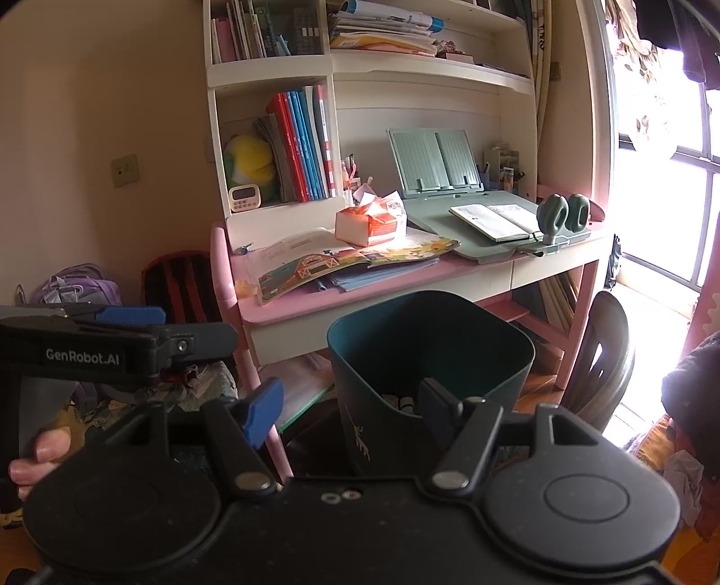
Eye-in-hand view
I'm trying to tell which is farther from the camera, the spot at pixel <195, 382> or the spot at pixel <615, 317>. -> The spot at pixel <195, 382>.
Determine the distance from the spot at pixel <303, 445> to the spot at pixel <171, 182>. -> 789 mm.
Depth to the spot at pixel <407, 78>, please. -> 915 mm.
Checking: how far is the spot at pixel <303, 445> from my camera right now? -> 618 mm.
